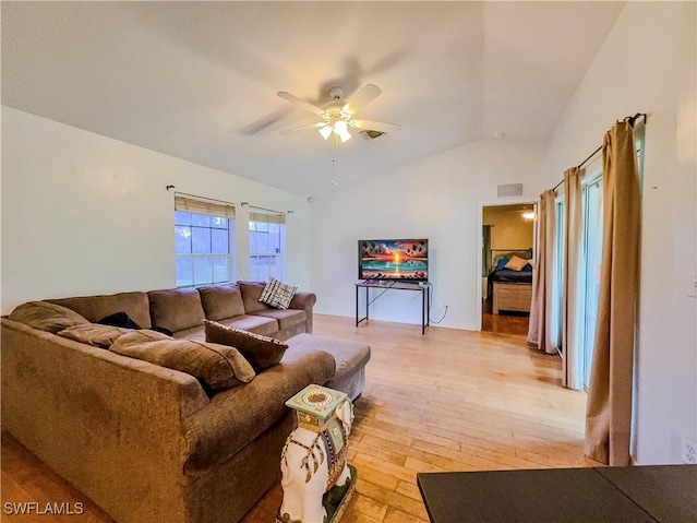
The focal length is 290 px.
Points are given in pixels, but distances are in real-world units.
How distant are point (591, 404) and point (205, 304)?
3609 millimetres

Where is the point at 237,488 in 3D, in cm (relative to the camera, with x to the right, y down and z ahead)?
(-51, 104, 134)

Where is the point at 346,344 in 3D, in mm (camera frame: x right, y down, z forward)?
(-20, 734, 2592)

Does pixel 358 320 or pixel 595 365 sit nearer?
pixel 595 365

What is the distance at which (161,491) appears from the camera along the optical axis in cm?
117

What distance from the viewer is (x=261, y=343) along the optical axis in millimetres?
1555

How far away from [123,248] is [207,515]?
2.80 metres

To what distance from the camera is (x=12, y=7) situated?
1582mm

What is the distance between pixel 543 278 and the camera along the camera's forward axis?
377 centimetres

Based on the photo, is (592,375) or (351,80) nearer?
(592,375)

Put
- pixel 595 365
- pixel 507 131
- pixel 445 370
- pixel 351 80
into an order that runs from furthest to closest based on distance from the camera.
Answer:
1. pixel 507 131
2. pixel 445 370
3. pixel 351 80
4. pixel 595 365

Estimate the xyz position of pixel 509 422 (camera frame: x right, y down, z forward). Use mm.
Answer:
(1230, 1222, 2229)

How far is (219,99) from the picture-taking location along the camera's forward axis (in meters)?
2.63

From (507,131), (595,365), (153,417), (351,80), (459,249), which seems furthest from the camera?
(459,249)

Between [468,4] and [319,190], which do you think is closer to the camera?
[468,4]

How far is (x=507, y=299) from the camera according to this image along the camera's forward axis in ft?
18.9

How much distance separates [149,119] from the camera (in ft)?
8.90

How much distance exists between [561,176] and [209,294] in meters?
4.34

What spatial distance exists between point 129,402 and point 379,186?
4.77 meters

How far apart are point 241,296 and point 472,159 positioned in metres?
4.01

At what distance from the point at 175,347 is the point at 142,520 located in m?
0.74

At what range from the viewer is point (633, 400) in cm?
171

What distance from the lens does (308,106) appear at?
2293 mm
